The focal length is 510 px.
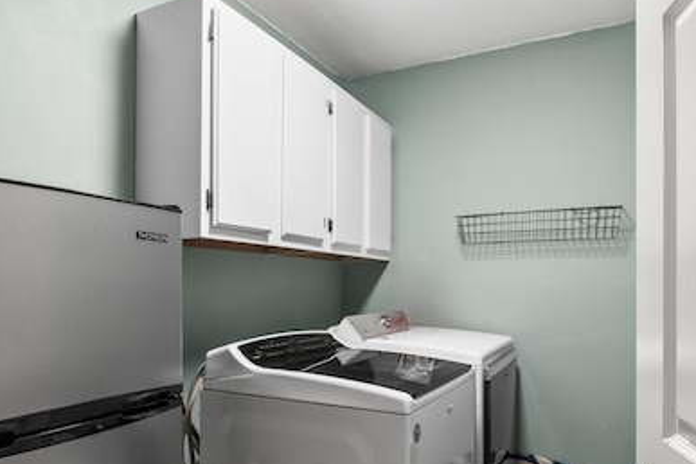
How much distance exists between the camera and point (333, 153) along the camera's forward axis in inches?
96.0

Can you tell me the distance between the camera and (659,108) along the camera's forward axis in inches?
30.6

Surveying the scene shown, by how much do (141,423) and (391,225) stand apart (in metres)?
2.17

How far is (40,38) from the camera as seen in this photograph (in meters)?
1.58

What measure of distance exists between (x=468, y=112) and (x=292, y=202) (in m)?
1.38

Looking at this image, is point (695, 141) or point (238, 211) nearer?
point (695, 141)

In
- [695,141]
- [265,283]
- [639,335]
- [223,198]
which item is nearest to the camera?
[695,141]

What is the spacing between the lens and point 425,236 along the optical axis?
304 cm

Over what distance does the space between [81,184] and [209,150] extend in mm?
426

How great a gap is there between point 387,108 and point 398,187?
491 mm

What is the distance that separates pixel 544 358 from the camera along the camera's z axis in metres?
2.69

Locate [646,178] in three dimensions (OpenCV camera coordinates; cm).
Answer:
(46, -8, 82)

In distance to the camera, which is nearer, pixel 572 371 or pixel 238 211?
pixel 238 211

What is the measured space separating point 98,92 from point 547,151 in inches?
85.0

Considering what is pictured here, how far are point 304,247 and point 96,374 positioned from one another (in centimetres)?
128

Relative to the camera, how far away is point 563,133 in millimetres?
2768

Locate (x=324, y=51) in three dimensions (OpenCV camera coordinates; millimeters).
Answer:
(-134, -989, 2978)

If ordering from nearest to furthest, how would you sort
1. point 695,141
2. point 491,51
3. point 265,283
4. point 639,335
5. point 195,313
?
point 695,141
point 639,335
point 195,313
point 265,283
point 491,51

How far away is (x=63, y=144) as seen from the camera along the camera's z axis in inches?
64.0

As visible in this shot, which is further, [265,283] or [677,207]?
[265,283]

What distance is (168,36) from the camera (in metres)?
1.79

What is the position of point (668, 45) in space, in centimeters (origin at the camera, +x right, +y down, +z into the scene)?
(45, -26, 77)

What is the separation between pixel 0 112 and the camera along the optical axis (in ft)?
4.80
